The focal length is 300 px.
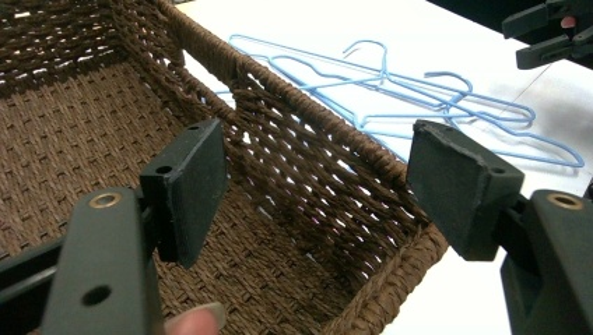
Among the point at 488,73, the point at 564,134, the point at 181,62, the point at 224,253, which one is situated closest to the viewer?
the point at 224,253

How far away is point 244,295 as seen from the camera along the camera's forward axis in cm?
20.0

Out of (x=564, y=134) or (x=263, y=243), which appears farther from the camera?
(x=564, y=134)

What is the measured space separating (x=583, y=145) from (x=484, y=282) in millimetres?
252

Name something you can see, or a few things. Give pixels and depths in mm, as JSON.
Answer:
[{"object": "basket", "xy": [294, 105], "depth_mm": 164}]

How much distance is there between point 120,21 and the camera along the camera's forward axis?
30.9 cm

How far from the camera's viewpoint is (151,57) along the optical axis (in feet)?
0.931

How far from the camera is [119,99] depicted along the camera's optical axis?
1.002 ft

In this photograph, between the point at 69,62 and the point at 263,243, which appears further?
the point at 69,62

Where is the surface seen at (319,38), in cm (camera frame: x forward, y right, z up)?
(44.2, 3.4, 18.9)

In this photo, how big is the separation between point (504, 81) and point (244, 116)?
15.68 inches

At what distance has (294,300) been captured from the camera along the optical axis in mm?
201

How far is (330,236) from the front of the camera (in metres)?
0.191

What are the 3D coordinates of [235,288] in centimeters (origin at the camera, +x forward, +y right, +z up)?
(20.2, -4.1, -8.1)

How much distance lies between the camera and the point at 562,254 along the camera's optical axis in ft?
0.179

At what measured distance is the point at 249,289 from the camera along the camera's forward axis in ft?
0.663

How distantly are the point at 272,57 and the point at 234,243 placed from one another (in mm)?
261
